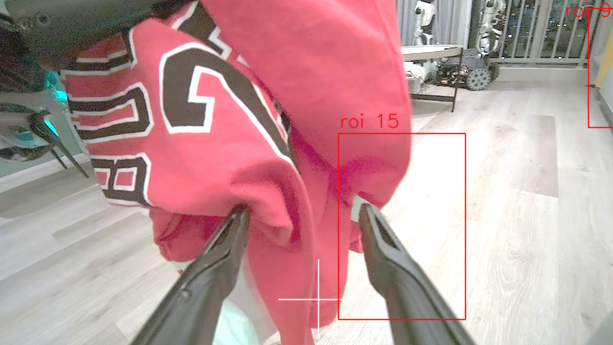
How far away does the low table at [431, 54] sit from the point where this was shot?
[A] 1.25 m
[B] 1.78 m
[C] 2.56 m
[B]
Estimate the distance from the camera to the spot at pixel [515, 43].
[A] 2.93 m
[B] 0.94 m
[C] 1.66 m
[A]
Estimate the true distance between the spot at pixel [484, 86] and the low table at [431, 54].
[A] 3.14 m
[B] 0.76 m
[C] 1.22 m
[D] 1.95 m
[C]
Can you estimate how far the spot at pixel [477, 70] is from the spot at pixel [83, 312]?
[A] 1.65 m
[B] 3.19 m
[B]
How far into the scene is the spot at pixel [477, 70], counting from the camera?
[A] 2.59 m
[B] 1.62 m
[A]
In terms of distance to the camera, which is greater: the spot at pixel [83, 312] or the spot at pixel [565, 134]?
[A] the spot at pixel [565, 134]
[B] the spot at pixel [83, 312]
[A]
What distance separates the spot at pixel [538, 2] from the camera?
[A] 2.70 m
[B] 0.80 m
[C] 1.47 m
[A]
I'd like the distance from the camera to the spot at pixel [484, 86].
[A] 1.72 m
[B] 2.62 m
[B]
